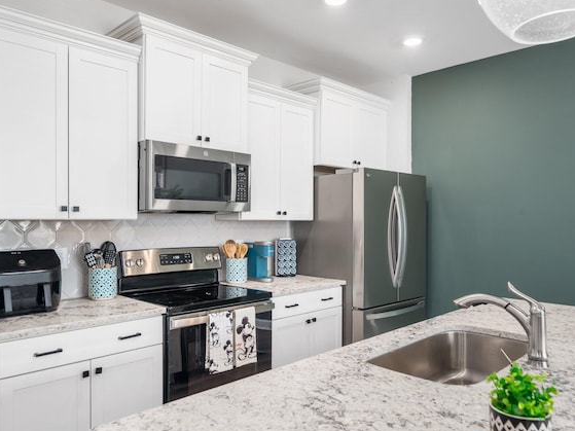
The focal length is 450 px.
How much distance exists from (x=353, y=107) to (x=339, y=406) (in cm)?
315

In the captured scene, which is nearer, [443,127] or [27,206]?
[27,206]

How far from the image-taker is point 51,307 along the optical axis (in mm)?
2165

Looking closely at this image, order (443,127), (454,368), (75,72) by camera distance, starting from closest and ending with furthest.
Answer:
(454,368) < (75,72) < (443,127)

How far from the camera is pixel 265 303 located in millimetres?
2756

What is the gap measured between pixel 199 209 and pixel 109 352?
3.30 feet

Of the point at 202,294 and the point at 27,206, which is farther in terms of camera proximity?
the point at 202,294

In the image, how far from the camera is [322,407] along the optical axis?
111 cm

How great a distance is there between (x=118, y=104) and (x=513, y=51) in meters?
3.00

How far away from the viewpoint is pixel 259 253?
3.40 meters

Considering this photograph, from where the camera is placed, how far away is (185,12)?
9.70 ft

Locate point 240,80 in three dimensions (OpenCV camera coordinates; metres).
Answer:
(-0.31, -0.90, 3.04)

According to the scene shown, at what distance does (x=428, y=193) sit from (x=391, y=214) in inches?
30.9

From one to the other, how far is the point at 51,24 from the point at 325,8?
158cm

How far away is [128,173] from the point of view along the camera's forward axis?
2518 mm

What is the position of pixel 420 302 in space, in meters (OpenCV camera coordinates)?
(1.13, 0.75, 3.85)

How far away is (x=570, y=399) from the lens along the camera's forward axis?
116 centimetres

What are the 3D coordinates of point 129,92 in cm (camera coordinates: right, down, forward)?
(-87, -68, 252)

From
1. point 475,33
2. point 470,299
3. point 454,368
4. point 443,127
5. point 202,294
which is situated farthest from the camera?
point 443,127

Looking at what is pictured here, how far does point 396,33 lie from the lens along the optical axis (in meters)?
3.24

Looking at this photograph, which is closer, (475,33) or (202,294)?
(202,294)

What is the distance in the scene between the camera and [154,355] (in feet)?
7.44

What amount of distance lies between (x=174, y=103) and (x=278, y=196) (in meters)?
1.06
